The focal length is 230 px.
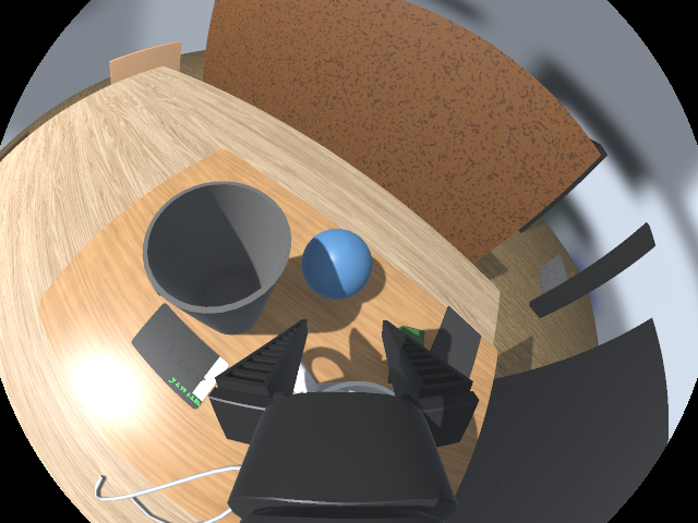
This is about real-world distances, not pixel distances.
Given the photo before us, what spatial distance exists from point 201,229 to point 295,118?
582mm

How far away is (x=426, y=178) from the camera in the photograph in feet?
1.63

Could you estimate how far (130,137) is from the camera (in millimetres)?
225

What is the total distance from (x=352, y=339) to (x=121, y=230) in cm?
29.1

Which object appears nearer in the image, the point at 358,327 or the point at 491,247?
the point at 358,327

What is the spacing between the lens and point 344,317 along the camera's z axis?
226 millimetres

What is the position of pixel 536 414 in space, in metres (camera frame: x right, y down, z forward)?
(0.442, 0.362, 0.323)

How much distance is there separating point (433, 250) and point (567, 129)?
0.39m

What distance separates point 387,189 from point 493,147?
29.0 centimetres

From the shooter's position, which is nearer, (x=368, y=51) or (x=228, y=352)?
(x=228, y=352)

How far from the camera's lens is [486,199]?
44.4cm

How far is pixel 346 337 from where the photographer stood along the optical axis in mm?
216

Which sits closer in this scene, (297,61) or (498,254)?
(297,61)

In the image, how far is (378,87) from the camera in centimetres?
40.5

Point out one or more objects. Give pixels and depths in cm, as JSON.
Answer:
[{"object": "cup", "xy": [218, 253], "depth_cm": 16.8}, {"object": "card", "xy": [179, 356], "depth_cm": 14.6}, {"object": "tile", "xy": [456, 342], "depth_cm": 25.9}, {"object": "ball", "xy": [336, 264], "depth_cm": 18.1}]

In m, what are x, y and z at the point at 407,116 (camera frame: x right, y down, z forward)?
(0.128, -0.320, 0.421)

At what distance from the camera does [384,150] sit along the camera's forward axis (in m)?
0.51

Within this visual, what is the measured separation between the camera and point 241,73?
52.1 cm
